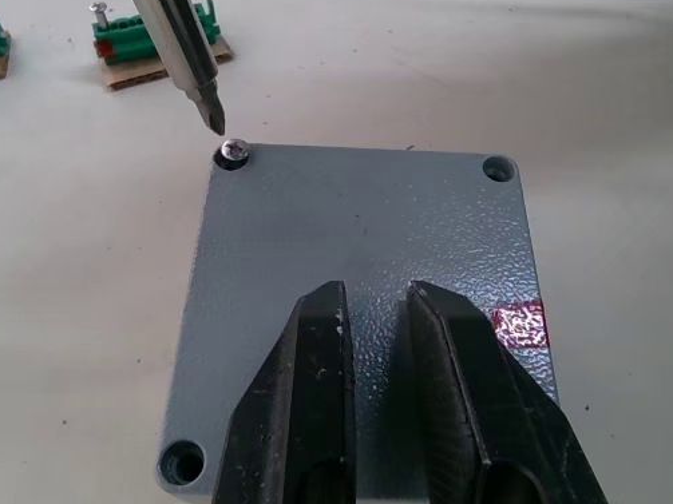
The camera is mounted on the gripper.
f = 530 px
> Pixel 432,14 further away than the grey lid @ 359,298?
Yes
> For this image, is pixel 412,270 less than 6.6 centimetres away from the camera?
No
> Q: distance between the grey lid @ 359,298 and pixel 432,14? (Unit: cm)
Straight line: 18.8 centimetres.
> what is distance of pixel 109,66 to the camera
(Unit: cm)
Roughly 20.8 centimetres.
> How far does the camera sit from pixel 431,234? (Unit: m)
0.113 metres or so.
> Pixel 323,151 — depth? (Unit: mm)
Pixel 323,151 sits about 121 millimetres away.
